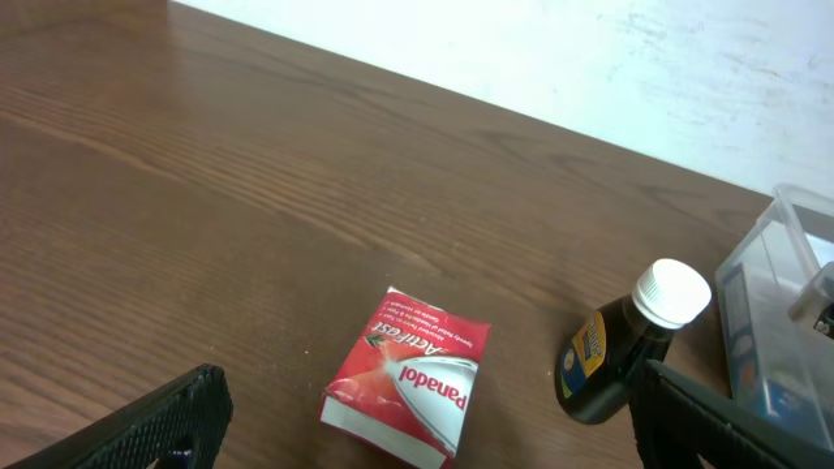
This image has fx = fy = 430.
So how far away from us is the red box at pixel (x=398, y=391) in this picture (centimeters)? Roughly 21.7 centimeters.
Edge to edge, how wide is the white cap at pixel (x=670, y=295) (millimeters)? Roughly 30 millimeters.
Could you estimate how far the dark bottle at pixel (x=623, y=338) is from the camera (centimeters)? Roughly 22.3 centimeters.
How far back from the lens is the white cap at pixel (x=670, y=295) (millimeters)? Roughly 203 millimeters.
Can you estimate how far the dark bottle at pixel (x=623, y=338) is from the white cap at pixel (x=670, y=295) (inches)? Roughly 1.4 inches.
